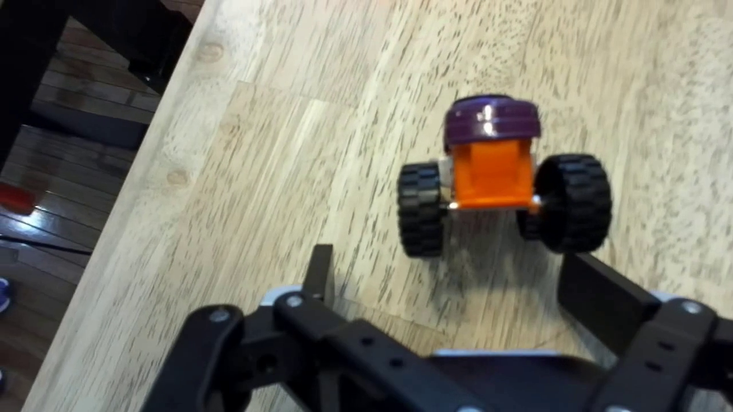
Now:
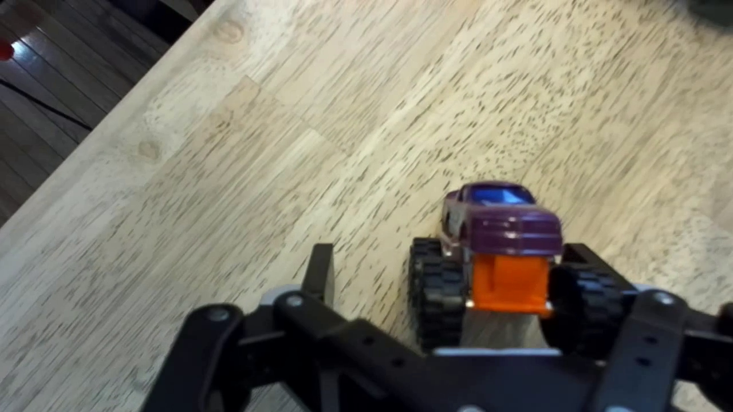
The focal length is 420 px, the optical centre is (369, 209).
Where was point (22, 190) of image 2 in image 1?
hidden
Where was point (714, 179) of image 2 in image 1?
out of view
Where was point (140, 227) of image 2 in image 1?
[193, 246]
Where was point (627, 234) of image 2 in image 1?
[645, 64]
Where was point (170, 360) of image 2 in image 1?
on the gripper
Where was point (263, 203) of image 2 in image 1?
[295, 179]
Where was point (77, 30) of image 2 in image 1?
[81, 179]
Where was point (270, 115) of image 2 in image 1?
[273, 104]
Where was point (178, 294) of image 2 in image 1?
[249, 291]
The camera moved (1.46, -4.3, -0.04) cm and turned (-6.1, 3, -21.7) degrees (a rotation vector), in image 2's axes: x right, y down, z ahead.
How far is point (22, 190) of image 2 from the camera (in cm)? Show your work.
Same point in image 1: hidden, so can't triangulate
Depth by eye ~ 118.9 cm
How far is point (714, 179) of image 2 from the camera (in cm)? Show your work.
Same point in image 1: out of view, so can't triangulate
Depth by eye ~ 17.3 cm
